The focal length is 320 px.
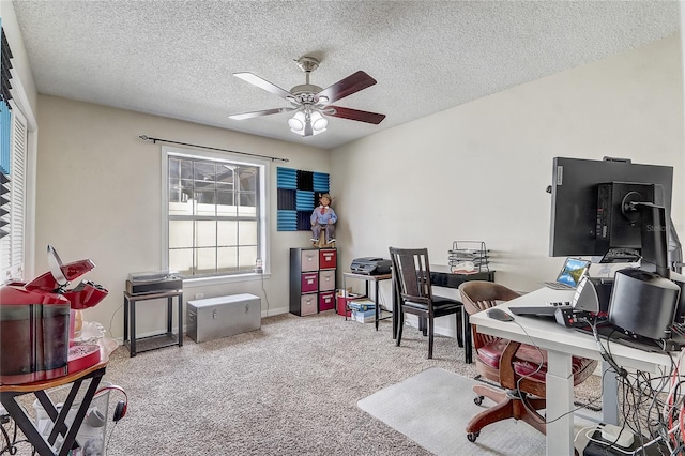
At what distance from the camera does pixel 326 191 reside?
17.5 feet

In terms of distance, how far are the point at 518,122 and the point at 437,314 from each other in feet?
6.60

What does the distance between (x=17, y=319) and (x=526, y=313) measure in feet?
6.15

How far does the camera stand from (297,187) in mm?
4957

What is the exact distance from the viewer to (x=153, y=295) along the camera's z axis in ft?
10.9

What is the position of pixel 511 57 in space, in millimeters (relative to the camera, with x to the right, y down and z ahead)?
(1341, -1358, 2561)

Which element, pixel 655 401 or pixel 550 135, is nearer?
pixel 655 401

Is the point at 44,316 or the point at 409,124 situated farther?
the point at 409,124

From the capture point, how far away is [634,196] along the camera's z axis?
121cm

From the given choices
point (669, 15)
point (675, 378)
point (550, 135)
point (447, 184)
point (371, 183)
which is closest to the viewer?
point (675, 378)

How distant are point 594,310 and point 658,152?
200 centimetres

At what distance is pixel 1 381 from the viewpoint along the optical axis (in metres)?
1.04

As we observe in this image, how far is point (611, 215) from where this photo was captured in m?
1.20

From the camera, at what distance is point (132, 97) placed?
325cm

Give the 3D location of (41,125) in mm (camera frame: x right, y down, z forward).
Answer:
(-2904, -985, 3102)

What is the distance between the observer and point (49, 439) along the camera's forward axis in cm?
128

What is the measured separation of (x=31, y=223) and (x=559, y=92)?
4.85 meters

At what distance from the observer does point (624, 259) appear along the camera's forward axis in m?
1.27

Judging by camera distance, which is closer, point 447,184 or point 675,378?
point 675,378

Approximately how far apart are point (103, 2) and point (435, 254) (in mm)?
3602

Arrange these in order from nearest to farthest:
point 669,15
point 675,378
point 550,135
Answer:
point 675,378 < point 669,15 < point 550,135

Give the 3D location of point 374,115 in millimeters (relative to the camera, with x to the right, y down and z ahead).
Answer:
(261, -932, 2656)

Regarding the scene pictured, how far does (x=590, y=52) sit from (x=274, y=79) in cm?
256
